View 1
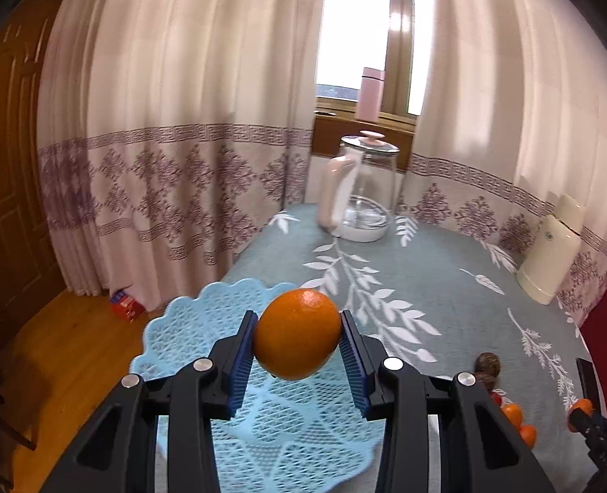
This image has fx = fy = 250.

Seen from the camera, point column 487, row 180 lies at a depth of 53.3 cm.
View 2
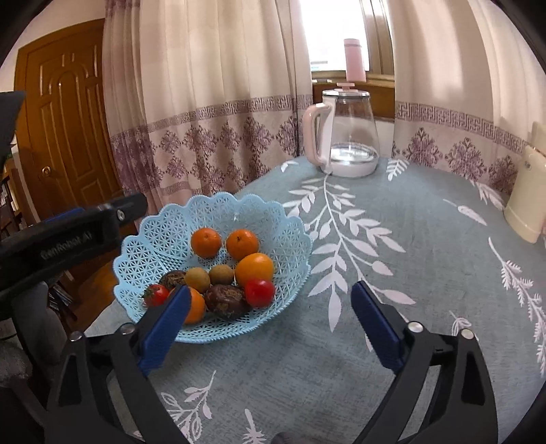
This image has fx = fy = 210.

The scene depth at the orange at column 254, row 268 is 20.7 cm.
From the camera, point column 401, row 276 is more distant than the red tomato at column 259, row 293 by 2.8 cm.
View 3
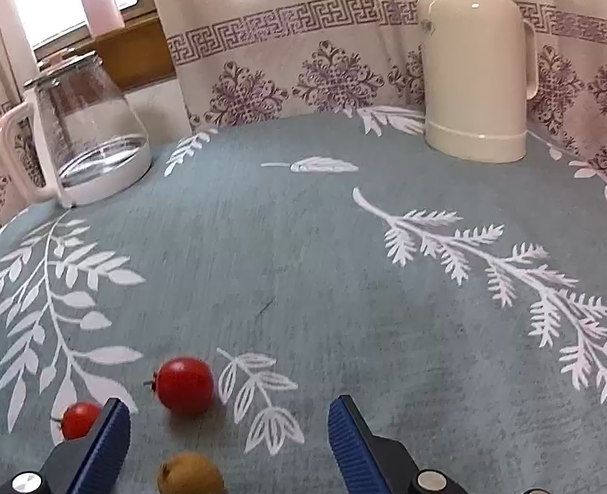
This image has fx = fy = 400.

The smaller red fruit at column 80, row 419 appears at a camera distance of 15.3 cm.
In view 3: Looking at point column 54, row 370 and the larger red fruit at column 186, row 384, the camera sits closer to the larger red fruit at column 186, row 384.
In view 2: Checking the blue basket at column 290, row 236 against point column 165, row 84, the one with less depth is the blue basket at column 290, row 236.
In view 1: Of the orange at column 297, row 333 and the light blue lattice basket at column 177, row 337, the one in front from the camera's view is the orange.
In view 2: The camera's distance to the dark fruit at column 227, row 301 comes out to 18.0 cm.
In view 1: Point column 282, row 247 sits 41.9 cm from the camera.
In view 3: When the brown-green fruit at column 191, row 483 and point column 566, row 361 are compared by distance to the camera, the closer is the brown-green fruit at column 191, row 483.
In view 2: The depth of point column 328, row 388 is 12.8 cm.
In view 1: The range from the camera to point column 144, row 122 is 68.0 cm.
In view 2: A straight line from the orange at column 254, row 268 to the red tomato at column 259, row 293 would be 3.1 cm long.
